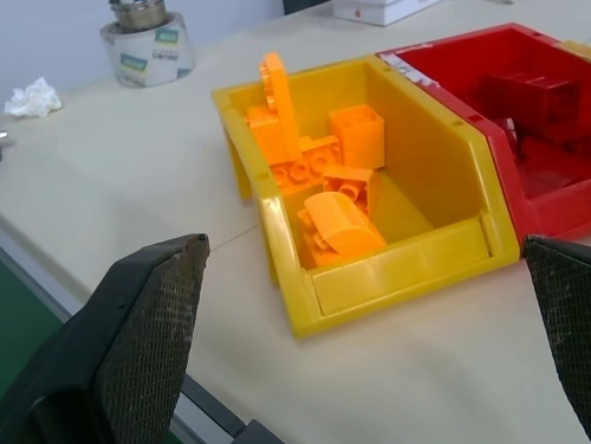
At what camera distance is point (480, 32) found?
0.337 meters

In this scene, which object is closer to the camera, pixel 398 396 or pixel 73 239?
pixel 398 396

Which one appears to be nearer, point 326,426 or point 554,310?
point 554,310

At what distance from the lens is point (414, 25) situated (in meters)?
0.604

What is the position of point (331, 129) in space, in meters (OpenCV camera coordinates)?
(0.026, -0.066, 0.334)

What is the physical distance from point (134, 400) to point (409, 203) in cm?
25.9

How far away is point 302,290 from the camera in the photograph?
21.0cm

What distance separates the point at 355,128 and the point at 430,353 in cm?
16.0

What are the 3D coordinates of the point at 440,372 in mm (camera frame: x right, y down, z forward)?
(66, 69, 211)

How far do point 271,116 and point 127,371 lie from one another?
0.251 metres

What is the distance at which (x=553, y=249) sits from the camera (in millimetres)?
88

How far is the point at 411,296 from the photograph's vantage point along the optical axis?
0.721 ft

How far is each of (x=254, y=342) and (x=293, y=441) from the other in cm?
5.7

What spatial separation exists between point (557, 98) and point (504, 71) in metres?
0.069

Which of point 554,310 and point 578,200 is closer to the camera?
point 554,310

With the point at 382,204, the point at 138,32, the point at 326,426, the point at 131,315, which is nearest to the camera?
the point at 131,315

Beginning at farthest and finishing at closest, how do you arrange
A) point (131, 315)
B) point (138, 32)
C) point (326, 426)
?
point (138, 32), point (326, 426), point (131, 315)

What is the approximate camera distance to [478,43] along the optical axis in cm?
33.5

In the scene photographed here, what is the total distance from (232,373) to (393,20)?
1.785 feet

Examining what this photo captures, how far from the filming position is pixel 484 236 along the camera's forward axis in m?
0.226

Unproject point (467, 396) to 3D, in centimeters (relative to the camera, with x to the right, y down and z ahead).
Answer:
(7.5, 7.6, 20.1)

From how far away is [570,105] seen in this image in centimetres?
29.0

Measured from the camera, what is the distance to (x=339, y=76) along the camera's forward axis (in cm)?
32.6
